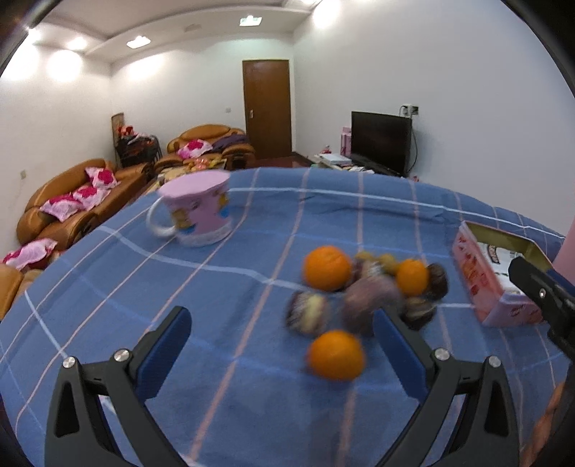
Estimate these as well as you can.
What depth would a depth sensor at the camera report for the blue checked tablecloth at (x=223, y=287)? [centimetres] Format: JSON
Answer: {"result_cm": 21}
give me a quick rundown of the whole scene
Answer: A table with a blue checked cloth holds a cluster of fruit, a pink patterned mug and an open rectangular tin, with dark gripper fingers coming in from the edges. Behind it is a living area with brown sofas, pink patterned cushions, a dark screen and a brown door.
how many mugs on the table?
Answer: Just one
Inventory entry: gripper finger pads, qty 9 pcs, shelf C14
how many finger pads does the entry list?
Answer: 9 pcs
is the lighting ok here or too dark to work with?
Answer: Lighting is fine, the room is bright with some glare from the ceiling lights.
